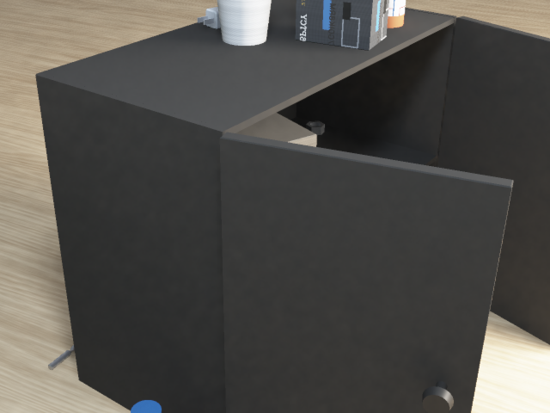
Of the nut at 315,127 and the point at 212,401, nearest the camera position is the point at 212,401.
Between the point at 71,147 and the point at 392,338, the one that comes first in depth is the point at 392,338.
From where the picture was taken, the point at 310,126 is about 117.9 cm away.
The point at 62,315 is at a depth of 111.6 cm.
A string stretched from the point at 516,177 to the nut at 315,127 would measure 31.4 cm.
